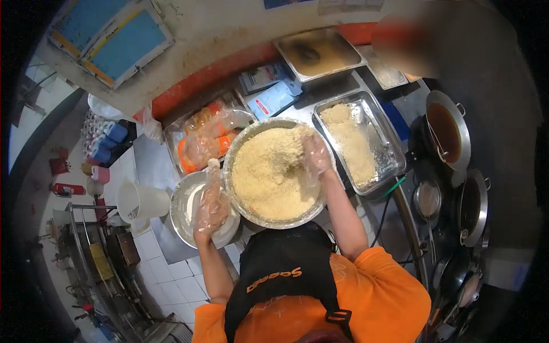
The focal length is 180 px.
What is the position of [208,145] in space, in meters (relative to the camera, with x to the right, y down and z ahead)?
(-0.268, -0.082, 0.627)

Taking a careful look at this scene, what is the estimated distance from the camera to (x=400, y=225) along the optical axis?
1.360 m

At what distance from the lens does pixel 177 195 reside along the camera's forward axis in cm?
56.1

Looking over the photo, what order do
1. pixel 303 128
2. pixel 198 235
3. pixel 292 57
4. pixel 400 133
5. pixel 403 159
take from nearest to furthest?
pixel 198 235 → pixel 303 128 → pixel 403 159 → pixel 292 57 → pixel 400 133

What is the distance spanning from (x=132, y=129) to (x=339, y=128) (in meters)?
2.337

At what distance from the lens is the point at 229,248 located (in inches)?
56.89

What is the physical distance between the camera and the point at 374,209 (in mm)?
1408

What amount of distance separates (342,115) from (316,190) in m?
0.330

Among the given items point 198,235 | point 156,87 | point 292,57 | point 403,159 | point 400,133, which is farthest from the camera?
point 400,133

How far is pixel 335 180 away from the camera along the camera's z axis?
1.411 ft

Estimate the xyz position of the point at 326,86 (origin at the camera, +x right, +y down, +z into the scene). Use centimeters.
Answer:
(20.4, -35.1, 69.0)

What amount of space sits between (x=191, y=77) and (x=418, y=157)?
122.4 centimetres

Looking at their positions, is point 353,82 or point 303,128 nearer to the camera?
point 303,128

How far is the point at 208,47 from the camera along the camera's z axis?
1.660 feet

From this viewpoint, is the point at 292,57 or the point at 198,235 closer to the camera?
the point at 198,235

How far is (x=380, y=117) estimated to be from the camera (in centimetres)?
64.7

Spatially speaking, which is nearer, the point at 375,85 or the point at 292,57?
the point at 292,57

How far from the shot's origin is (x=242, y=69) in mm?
698

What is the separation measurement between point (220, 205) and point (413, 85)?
1.374 meters

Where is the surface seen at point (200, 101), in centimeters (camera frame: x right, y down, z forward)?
(-38.3, -32.0, 75.9)

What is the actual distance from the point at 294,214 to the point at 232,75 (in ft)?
2.106

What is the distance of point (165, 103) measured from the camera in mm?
641

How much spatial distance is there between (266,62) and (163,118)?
56.8 cm
